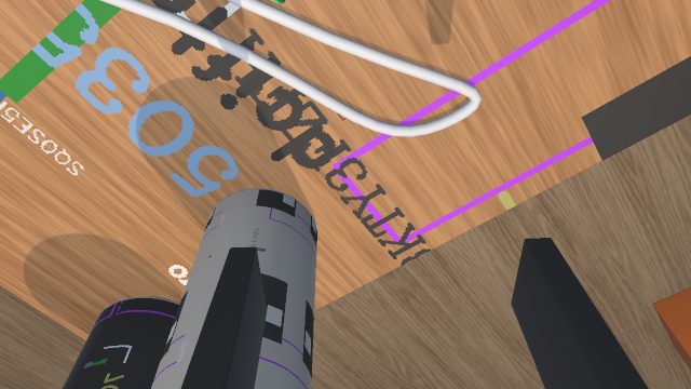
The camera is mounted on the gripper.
What's the distance to the can seen at (283,284) from the camera position (mm)? Answer: 183 mm.
How much distance lies between the surface at (32,377) and the can seen at (283,284), point to point (mm)? Answer: 1927 mm.
What's the camera's distance to the surface at (496,284) (mm)? Answer: 1492 mm.
Could you estimate how far the surface at (51,205) is from the camera (mm)? Answer: 235 mm.
Camera distance of the surface at (32,377) (mm)? Answer: 1692 mm.
Please report the distance between the lens and the surface at (340,362). Answer in mm. Answer: 1683 mm.
Do you think the surface at (178,63) or the surface at (443,386) is closer to the camera? Answer: The surface at (178,63).
camera to the surface at (136,182) distance pls
Answer in mm. Answer: 229 mm.
